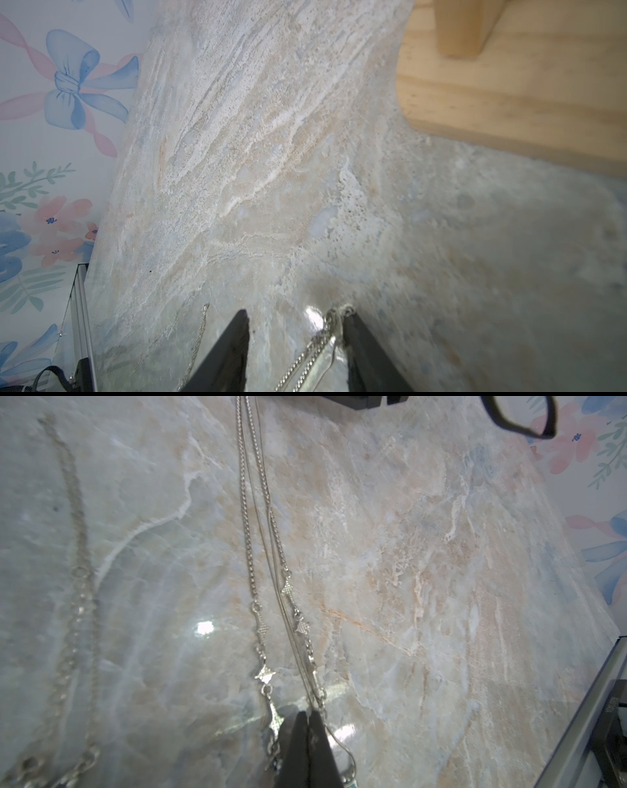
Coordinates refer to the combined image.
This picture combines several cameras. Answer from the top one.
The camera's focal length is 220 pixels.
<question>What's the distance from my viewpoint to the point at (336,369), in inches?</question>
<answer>3.9 in.</answer>
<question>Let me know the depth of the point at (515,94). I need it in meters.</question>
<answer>0.066 m.</answer>
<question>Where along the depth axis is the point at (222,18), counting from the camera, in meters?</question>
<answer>0.214 m.</answer>
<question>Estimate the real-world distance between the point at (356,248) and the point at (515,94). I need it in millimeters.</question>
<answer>73 mm.</answer>
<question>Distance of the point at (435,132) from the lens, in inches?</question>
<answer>3.3 in.</answer>
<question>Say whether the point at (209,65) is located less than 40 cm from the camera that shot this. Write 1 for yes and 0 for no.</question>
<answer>1</answer>
